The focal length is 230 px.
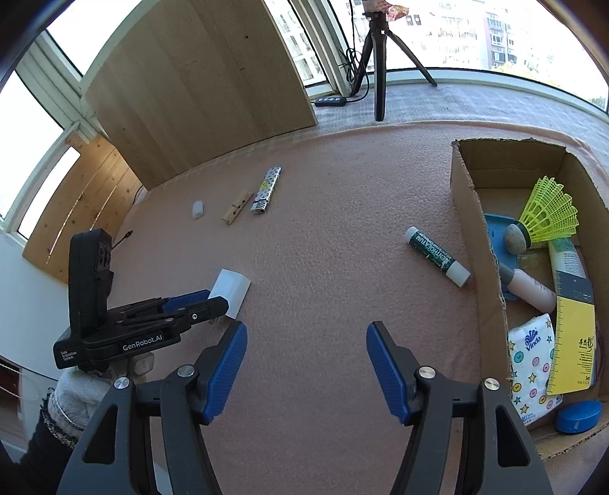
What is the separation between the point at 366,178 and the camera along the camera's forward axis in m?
0.263

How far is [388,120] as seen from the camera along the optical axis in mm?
305

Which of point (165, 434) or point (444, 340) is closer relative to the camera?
point (165, 434)

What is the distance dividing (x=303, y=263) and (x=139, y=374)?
205mm

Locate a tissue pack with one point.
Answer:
(531, 354)

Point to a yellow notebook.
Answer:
(573,343)

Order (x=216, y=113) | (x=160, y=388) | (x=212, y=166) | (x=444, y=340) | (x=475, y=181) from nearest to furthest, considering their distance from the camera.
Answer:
1. (x=160, y=388)
2. (x=444, y=340)
3. (x=475, y=181)
4. (x=216, y=113)
5. (x=212, y=166)

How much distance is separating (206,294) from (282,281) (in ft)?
0.305

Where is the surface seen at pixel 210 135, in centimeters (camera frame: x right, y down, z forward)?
(-20.0, -27.1, 41.3)

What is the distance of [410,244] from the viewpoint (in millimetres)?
206

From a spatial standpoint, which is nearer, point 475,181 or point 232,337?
point 232,337

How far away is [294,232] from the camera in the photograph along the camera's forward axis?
266 mm

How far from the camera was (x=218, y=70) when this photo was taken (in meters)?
0.291

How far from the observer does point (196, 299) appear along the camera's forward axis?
24.4 centimetres

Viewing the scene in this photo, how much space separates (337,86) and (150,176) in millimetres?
540

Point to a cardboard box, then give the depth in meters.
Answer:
(468, 213), 0.155 meters

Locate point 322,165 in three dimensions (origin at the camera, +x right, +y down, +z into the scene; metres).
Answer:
(0.023, -0.136, 0.303)

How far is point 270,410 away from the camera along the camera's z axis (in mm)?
184

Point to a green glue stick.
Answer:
(436, 256)

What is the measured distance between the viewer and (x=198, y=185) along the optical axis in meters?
0.427

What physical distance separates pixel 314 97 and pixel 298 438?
0.576m

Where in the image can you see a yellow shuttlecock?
[544,217]
